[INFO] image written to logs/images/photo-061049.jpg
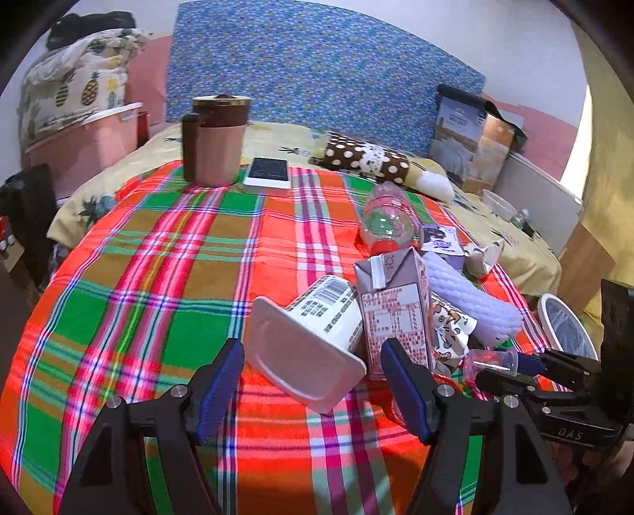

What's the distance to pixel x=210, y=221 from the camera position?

245 mm or so.

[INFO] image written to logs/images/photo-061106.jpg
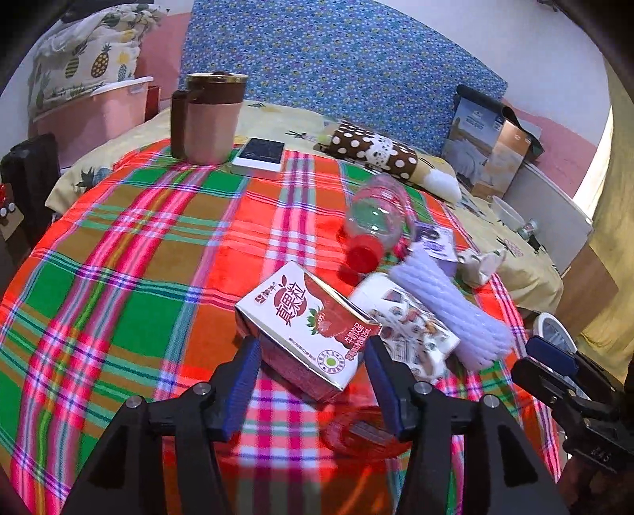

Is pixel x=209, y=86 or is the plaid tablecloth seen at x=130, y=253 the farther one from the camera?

I'd go with pixel x=209, y=86.

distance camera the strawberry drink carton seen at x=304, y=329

About 125 mm from the camera.

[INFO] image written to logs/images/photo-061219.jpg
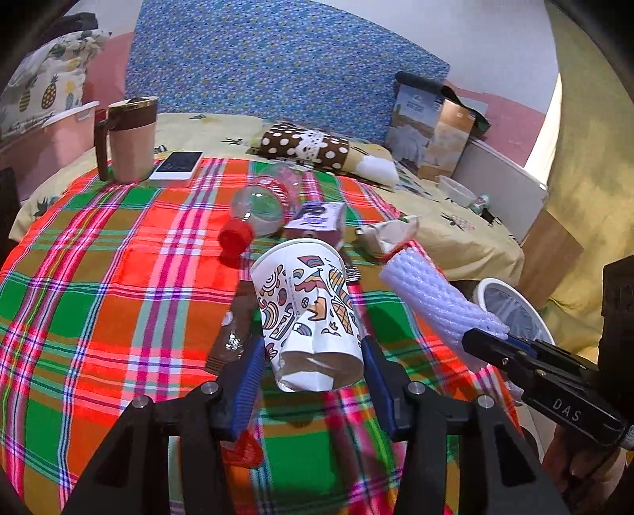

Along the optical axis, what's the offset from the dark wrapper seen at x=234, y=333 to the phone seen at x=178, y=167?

by 163 mm

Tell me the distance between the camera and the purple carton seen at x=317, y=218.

Roughly 244 mm.

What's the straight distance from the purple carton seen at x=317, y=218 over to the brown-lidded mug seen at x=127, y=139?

It's about 308 mm.

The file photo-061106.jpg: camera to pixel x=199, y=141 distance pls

Roughly 266 mm from the viewpoint.

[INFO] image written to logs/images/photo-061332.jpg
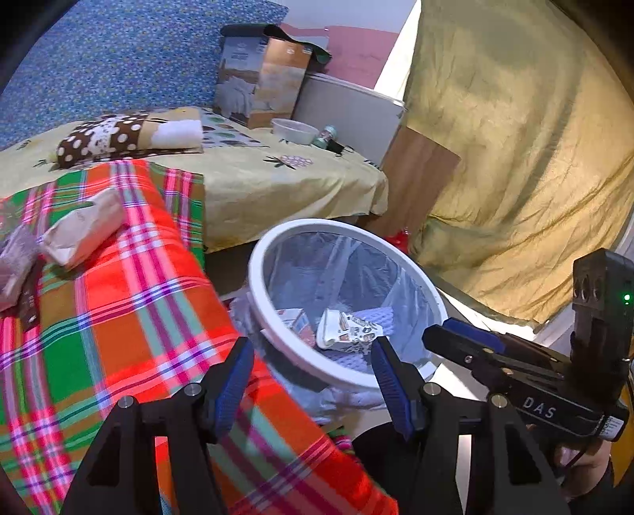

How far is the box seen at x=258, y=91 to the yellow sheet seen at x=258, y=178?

That's roughly 678 mm.

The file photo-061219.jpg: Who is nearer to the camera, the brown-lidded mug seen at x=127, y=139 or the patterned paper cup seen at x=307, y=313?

The patterned paper cup is closer to the camera.

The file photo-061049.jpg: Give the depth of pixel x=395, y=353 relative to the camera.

Maybe 99 mm.

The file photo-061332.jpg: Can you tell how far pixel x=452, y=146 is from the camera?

Depth: 798 mm.

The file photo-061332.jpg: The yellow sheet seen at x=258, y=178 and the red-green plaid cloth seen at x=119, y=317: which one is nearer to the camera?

That's the red-green plaid cloth.

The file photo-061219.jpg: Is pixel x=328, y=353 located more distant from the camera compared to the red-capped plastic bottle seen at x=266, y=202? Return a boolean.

False

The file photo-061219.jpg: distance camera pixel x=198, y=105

Somewhere near 972 mm.

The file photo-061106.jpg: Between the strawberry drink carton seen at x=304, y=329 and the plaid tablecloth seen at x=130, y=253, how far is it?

About 157 mm.

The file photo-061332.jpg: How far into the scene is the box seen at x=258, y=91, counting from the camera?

Its depth is about 864 mm.

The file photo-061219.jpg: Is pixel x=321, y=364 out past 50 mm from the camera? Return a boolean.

True

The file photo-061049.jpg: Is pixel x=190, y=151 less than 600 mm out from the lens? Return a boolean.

True

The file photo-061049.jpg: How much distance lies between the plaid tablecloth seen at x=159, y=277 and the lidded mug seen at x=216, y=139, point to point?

Somewhere around 207 mm.

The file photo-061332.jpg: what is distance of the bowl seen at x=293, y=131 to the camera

Somewhere near 929 mm.

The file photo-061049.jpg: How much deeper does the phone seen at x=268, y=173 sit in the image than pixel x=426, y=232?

Just about 97 mm.

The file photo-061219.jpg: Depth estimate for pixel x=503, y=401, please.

Around 179 mm.

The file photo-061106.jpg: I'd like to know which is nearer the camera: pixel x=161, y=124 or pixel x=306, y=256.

Pixel x=306, y=256 is closest.

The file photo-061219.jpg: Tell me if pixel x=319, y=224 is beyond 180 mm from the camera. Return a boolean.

True

